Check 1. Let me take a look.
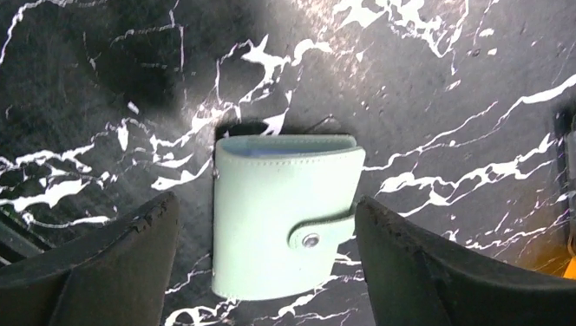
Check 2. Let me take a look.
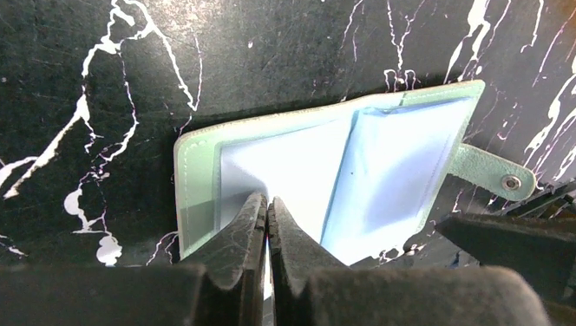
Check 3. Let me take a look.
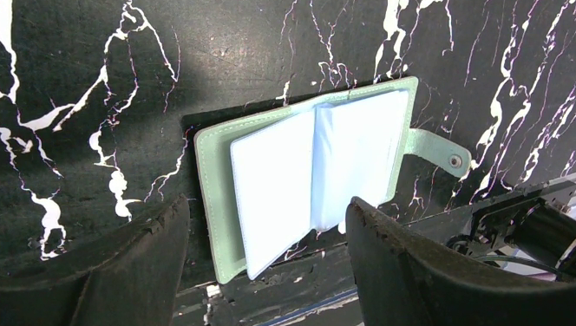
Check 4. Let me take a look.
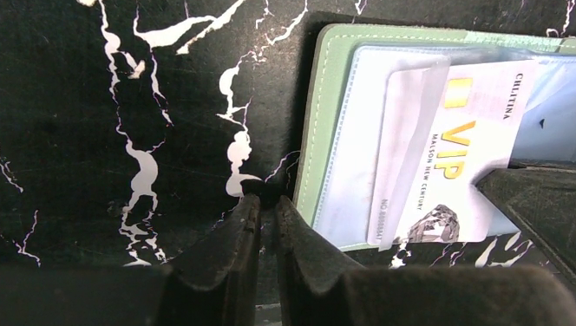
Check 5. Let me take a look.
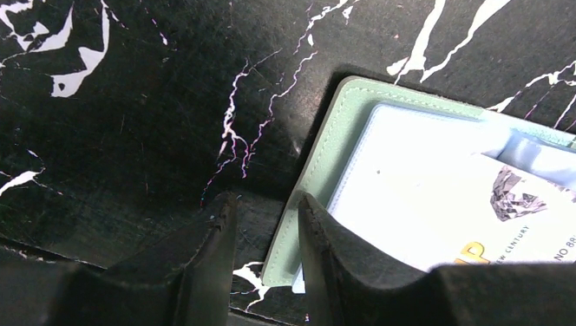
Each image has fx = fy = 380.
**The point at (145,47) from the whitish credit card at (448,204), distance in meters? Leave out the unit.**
0.13

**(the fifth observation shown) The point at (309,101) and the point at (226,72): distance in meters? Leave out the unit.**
0.03

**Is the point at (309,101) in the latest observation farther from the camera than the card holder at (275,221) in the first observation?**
Nope.

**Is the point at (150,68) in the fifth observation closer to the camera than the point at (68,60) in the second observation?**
Nope.

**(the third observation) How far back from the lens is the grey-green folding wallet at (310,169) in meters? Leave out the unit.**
0.24

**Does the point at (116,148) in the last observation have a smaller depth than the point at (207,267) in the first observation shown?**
Yep.

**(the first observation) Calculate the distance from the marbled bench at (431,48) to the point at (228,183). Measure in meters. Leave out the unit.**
0.12

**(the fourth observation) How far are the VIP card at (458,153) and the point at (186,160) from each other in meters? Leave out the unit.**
0.11

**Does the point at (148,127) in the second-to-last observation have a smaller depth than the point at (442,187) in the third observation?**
Yep.

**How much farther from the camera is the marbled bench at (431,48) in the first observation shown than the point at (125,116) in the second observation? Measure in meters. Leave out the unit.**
0.08

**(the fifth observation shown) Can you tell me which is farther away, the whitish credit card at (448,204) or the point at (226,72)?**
whitish credit card at (448,204)

